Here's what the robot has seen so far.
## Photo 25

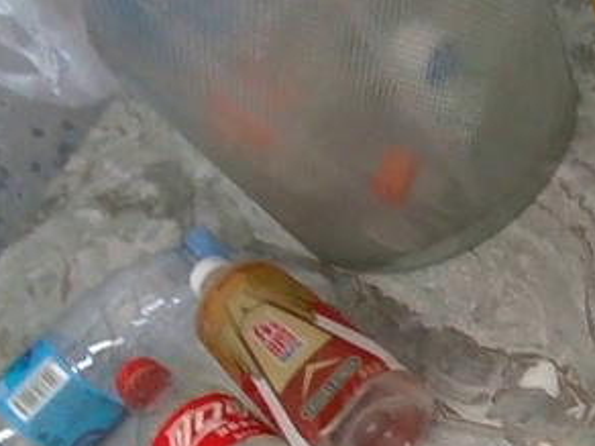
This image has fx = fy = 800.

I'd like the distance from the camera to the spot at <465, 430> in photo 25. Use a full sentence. The camera's distance to the spot at <465, 430> in photo 25 comes out to 393 mm.
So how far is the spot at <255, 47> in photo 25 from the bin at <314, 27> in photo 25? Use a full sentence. The real-world distance between the spot at <255, 47> in photo 25 and the bin at <314, 27> in photo 25 is approximately 27 mm.
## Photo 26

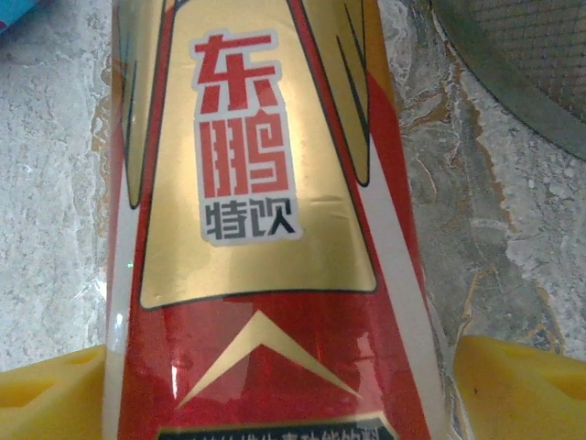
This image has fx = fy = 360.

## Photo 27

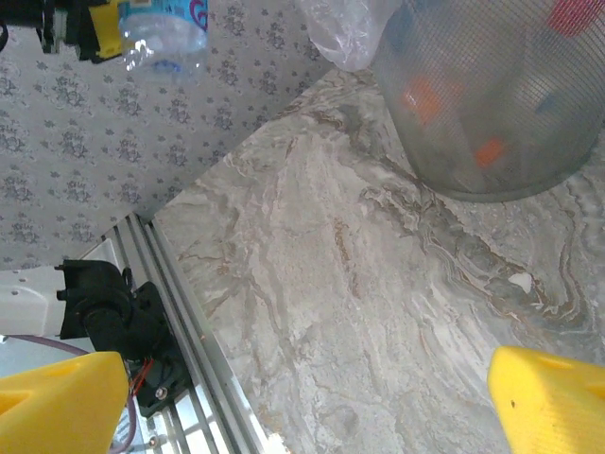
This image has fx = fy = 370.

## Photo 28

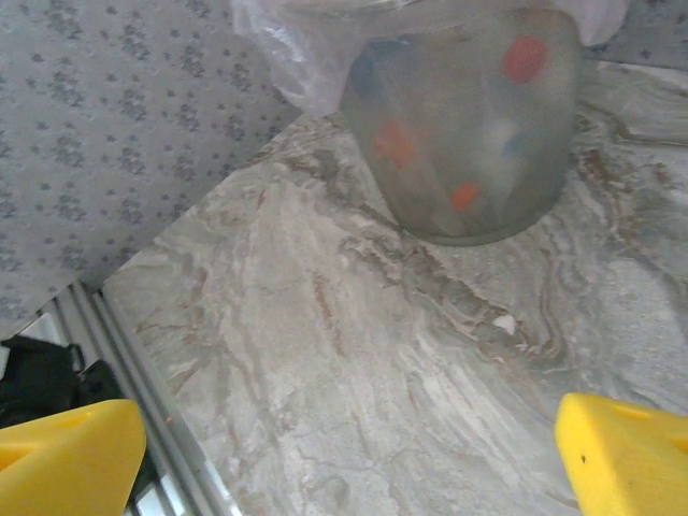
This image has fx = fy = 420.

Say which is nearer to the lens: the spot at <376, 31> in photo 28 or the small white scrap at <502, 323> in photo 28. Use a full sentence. Looking at the spot at <376, 31> in photo 28 and the small white scrap at <502, 323> in photo 28, the camera sits closer to the spot at <376, 31> in photo 28.
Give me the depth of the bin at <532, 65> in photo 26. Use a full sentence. The picture puts the bin at <532, 65> in photo 26 at a depth of 106 mm.
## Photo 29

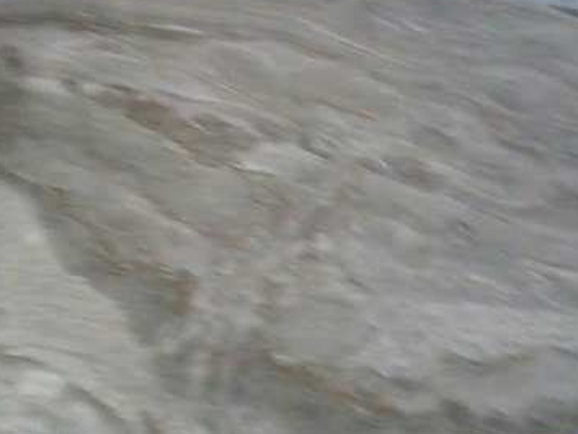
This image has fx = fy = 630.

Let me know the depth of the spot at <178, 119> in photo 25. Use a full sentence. The spot at <178, 119> in photo 25 has a depth from the camera of 416 mm.
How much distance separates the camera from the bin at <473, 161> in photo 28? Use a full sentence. Judging by eye, the bin at <473, 161> in photo 28 is 364 mm from the camera.
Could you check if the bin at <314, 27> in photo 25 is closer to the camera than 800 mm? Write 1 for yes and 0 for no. 1
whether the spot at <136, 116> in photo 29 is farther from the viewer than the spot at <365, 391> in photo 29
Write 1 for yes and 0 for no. 1
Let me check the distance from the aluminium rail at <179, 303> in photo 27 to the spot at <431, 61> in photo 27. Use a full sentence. Between the aluminium rail at <179, 303> in photo 27 and the spot at <431, 61> in photo 27, the distance is 440 mm.
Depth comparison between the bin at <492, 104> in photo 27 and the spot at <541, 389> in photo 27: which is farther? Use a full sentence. Of the bin at <492, 104> in photo 27 and the spot at <541, 389> in photo 27, the more distant from the viewpoint is the bin at <492, 104> in photo 27.
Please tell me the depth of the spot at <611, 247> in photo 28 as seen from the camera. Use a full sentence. Judging by eye, the spot at <611, 247> in photo 28 is 405 mm from the camera.
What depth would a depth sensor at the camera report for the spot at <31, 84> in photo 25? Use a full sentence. The spot at <31, 84> in photo 25 is at a depth of 404 mm.
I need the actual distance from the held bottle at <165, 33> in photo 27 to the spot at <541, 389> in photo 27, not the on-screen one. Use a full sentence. The distance separating the held bottle at <165, 33> in photo 27 and the spot at <541, 389> in photo 27 is roughly 353 mm.
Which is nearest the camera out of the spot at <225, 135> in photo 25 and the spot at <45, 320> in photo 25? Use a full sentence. Between the spot at <45, 320> in photo 25 and the spot at <225, 135> in photo 25, the nearer to the camera turns out to be the spot at <225, 135> in photo 25.
